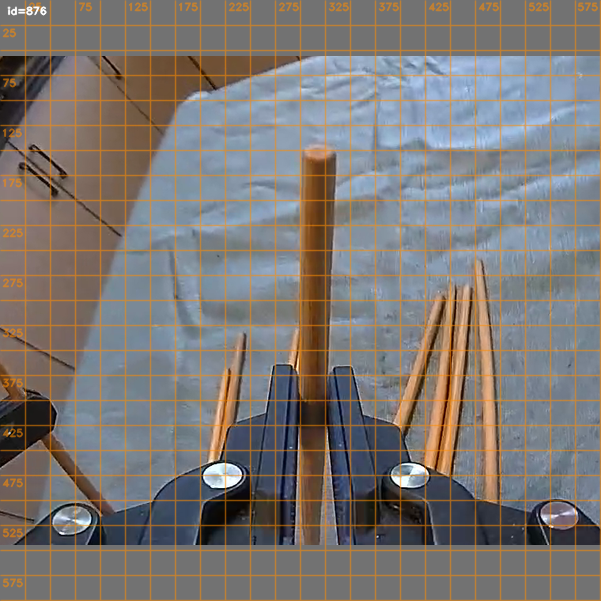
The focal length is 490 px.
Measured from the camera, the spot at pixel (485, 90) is 356 mm away.
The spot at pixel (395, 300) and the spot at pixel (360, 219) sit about 77 mm from each other.
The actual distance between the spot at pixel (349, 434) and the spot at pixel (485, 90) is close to 359 mm.
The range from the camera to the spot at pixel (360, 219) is 356 mm.
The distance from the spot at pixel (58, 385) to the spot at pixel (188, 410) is 865 mm.
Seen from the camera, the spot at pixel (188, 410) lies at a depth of 350 mm.
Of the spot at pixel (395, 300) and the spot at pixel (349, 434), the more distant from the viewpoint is the spot at pixel (395, 300).
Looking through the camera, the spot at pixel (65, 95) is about 1090 mm away.
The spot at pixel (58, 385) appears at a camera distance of 1049 mm.
